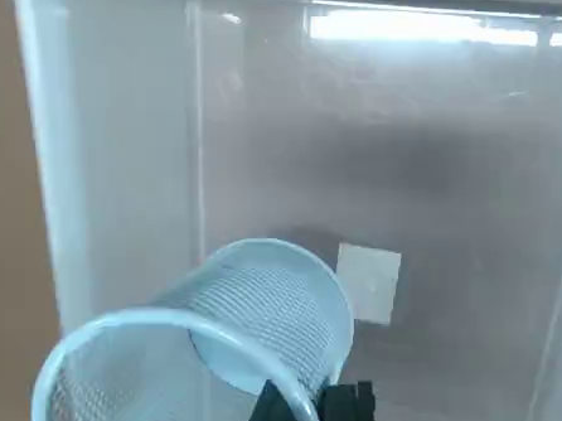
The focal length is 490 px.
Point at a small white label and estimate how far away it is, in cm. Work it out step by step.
Position in the image: (371, 279)
Opposite edges: (358, 322), (371, 248)
Apparent size = √((371 − 358)² + (322 − 248)²) = 75 px
Real size ≈ 4.6 cm
Depth = focal length × real size ÷ apparent size = 490 × 4.6 ÷ 75 = 30.1 cm
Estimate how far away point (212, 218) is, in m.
0.28
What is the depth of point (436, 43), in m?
0.24
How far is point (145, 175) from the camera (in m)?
0.24
